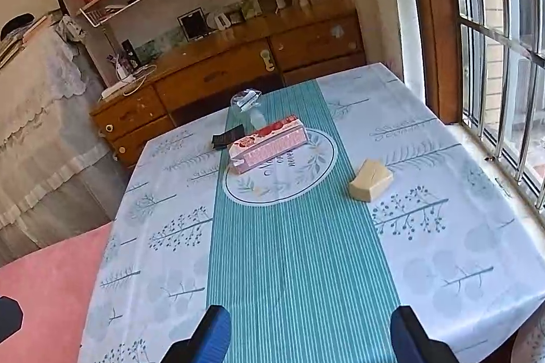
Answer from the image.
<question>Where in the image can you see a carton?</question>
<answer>[371, 179]</answer>
